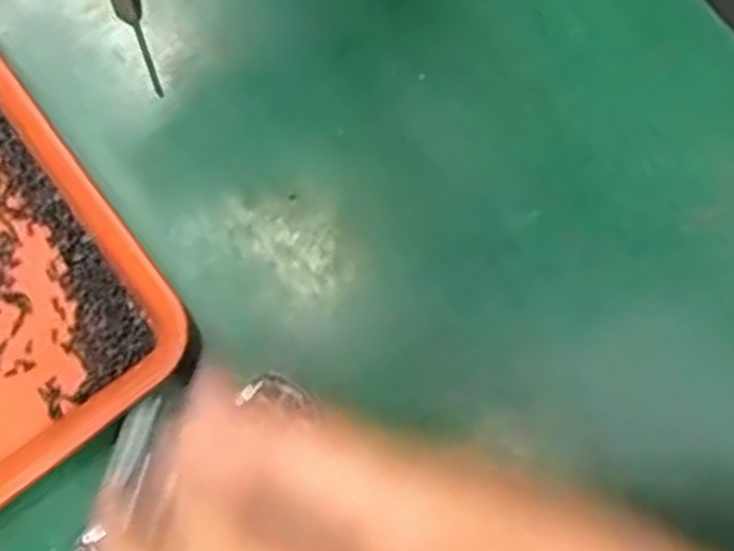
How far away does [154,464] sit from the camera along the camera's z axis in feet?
0.692

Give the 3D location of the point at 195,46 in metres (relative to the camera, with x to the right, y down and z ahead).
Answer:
(-0.060, -0.080, 0.317)

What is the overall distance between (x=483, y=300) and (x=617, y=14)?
0.107m

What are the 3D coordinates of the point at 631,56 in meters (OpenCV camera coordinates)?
(0.088, -0.073, 0.312)

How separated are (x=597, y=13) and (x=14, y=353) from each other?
8.75 inches

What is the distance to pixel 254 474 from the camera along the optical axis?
0.650 feet

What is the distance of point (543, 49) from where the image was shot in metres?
0.317

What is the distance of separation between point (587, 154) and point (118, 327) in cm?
16.3

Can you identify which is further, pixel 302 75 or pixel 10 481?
pixel 302 75

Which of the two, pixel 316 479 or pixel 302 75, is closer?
pixel 316 479

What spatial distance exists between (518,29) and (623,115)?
46 millimetres

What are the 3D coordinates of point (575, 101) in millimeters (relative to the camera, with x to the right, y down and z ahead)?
(70, -59, 314)

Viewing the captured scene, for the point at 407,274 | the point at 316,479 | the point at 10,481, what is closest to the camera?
the point at 316,479

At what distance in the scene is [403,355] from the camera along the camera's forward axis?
302 millimetres

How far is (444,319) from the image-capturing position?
0.307 meters

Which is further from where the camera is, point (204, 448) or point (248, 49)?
point (248, 49)

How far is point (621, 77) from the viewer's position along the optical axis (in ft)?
1.024

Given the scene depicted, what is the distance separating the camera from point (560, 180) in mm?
312

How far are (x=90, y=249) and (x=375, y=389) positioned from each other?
10.1 centimetres

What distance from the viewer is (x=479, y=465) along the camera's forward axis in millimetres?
201

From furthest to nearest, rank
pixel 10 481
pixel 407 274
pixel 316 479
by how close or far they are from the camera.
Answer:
pixel 407 274 → pixel 10 481 → pixel 316 479

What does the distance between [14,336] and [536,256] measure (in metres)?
0.170

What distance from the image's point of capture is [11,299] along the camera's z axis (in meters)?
0.293
